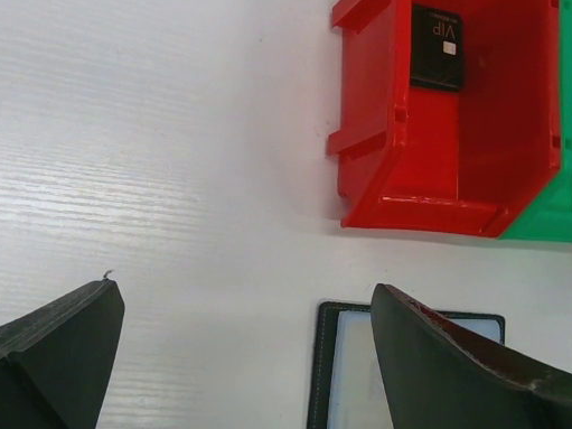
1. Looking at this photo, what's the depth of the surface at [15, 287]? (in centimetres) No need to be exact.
About 25 cm
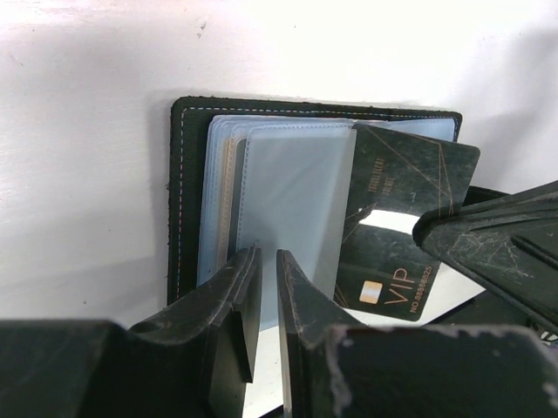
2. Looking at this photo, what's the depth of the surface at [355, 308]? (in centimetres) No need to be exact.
About 18 cm
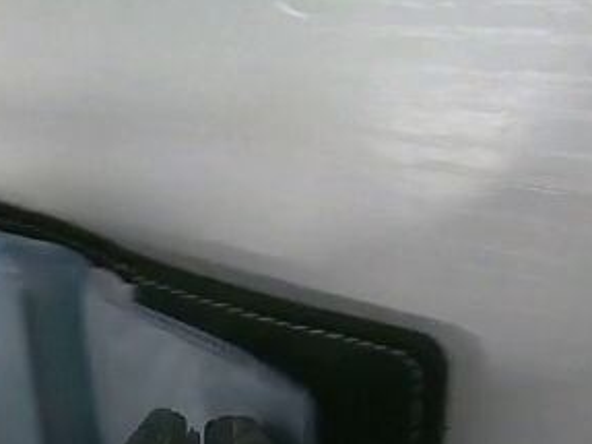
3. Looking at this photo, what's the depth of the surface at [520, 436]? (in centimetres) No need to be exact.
About 14 cm
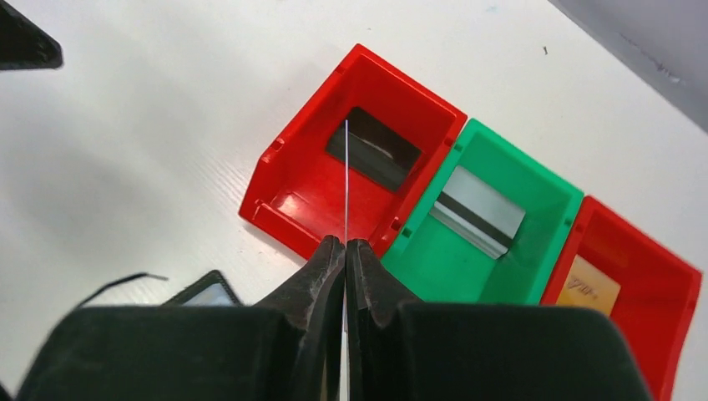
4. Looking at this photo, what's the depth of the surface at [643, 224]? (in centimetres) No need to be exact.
About 40 cm
